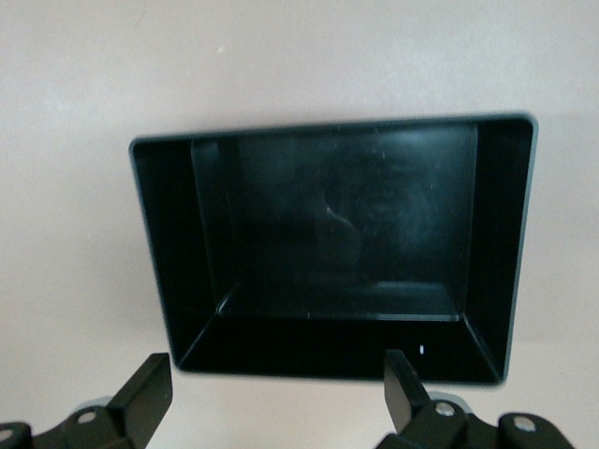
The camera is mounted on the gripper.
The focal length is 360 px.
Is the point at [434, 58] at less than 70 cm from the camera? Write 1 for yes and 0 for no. 1
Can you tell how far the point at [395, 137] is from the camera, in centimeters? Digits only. 36.3
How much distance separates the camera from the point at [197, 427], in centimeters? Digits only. 53.8
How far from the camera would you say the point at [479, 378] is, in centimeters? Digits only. 32.1
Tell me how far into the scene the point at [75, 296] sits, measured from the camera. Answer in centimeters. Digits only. 49.8
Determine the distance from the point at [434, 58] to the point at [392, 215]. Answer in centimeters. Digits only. 15.8
